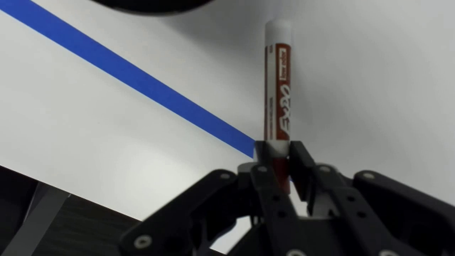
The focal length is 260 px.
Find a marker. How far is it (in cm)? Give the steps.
Position in the image: (278, 27)
Edges: (265, 106), (289, 106)
Apparent size = 289 − 265 = 24 px
Physical size ≈ 1.6 cm
Depth = focal length × physical size ÷ apparent size = 260 × 1.6 ÷ 24 = 17.3 cm
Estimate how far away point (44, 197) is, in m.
0.77
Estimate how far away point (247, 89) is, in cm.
23.1
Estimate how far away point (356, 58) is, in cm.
20.3
